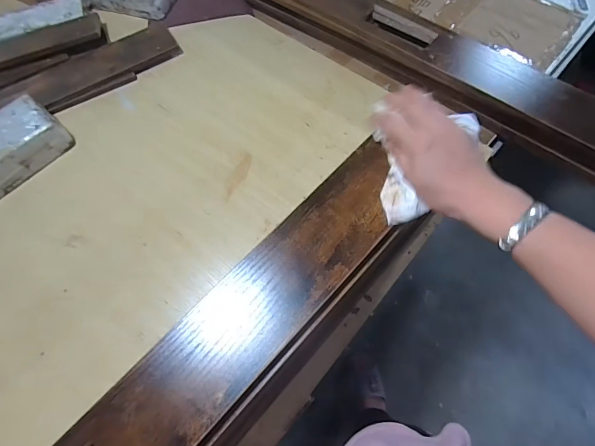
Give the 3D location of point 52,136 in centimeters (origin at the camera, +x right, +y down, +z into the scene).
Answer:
(-40.5, -14.4, 56.1)

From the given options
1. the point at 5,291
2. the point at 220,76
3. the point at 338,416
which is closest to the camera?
the point at 5,291

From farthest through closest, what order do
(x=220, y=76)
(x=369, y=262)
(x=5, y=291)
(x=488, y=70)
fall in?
(x=220, y=76), (x=488, y=70), (x=5, y=291), (x=369, y=262)

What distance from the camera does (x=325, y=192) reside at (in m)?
0.370

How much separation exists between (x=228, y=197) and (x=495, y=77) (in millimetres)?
450

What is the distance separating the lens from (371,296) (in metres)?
0.483

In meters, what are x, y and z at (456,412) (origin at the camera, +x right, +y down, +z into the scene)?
(0.506, 0.603, 1.167)

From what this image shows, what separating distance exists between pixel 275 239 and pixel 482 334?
1.156 metres

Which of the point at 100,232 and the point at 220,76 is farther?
the point at 220,76

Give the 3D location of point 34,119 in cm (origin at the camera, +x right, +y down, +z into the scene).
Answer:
(-42.6, -16.9, 54.7)

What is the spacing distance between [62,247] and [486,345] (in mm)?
1274

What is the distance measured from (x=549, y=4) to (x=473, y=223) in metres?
0.680

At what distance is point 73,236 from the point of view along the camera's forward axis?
529 mm

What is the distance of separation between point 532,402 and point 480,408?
153 millimetres

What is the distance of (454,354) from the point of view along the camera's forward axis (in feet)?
4.043

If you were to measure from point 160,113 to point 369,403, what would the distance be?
104.2 cm

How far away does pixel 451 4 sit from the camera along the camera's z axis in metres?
0.705

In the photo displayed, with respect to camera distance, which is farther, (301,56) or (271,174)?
(301,56)

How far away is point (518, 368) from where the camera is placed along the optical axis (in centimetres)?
118.1

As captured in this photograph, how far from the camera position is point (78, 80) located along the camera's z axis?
2.064ft

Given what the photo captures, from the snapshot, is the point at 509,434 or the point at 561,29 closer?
the point at 561,29

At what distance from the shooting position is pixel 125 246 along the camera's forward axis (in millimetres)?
525

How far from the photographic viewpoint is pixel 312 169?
565 mm
